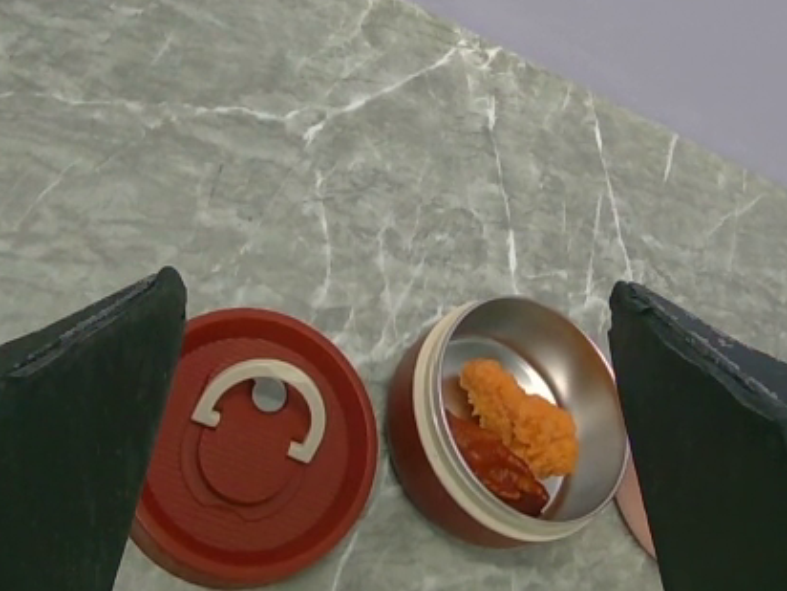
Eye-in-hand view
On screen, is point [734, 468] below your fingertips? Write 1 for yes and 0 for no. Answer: 1
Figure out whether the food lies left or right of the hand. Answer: right
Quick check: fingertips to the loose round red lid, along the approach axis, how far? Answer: 4.0 centimetres
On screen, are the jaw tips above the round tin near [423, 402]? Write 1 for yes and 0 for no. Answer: 1
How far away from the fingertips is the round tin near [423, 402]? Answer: 19.8 centimetres
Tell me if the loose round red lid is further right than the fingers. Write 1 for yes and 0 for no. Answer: 0
